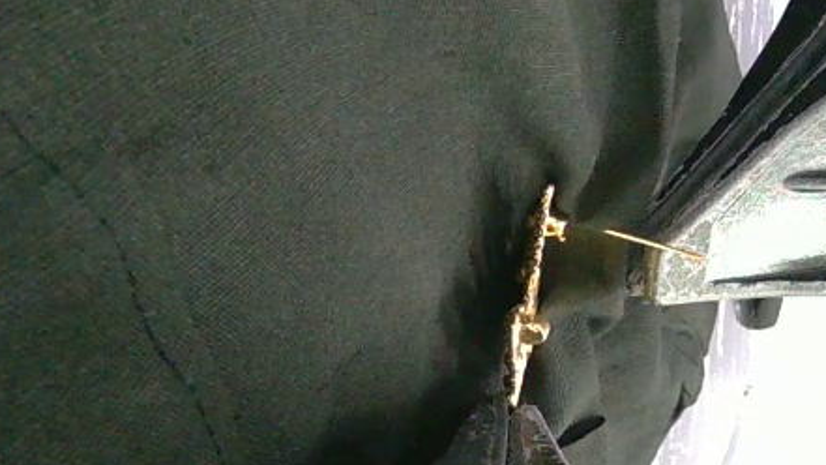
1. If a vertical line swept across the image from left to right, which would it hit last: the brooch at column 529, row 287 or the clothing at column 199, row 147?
The brooch
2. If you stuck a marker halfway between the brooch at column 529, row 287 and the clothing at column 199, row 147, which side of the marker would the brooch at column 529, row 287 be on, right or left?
Right
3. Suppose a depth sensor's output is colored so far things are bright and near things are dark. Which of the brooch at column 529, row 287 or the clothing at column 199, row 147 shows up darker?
The clothing
